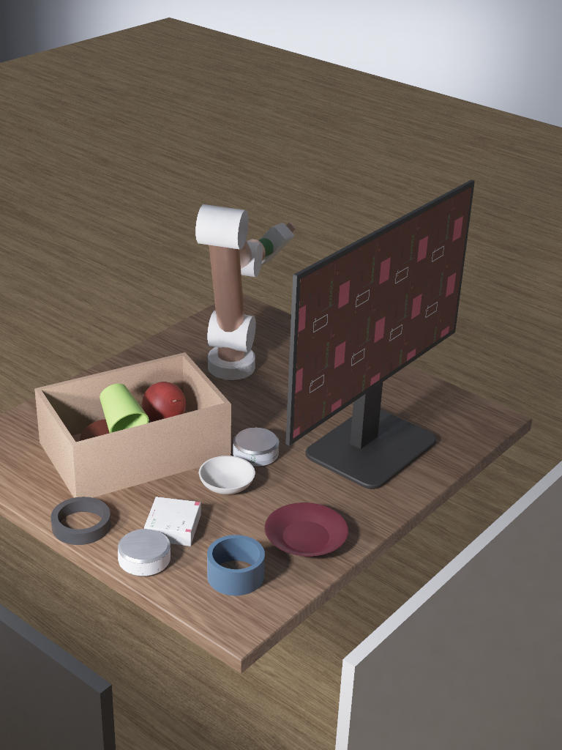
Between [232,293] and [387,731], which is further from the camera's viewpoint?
[232,293]

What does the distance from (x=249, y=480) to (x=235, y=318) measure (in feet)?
1.257

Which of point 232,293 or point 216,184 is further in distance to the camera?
point 216,184

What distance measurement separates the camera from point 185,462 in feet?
7.018

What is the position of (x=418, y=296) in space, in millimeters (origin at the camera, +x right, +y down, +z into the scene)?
(250, -142, 2144)

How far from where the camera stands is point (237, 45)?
7448 mm

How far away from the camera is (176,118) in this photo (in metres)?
6.292

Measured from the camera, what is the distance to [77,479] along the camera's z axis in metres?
2.038

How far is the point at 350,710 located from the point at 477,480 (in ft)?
6.943

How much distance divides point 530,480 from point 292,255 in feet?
5.539

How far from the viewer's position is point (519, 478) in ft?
12.053

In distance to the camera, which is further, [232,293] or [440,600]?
[232,293]

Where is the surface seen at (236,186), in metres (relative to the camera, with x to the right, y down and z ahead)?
(-0.208, -0.886, 5.543)

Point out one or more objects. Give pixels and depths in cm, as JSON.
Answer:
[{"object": "box", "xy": [175, 519], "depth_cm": 198.4}]

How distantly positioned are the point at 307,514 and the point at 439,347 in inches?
94.01

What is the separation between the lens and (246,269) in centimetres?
252.0

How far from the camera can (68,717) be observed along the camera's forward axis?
61.52 inches

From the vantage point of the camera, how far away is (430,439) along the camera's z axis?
2244 millimetres
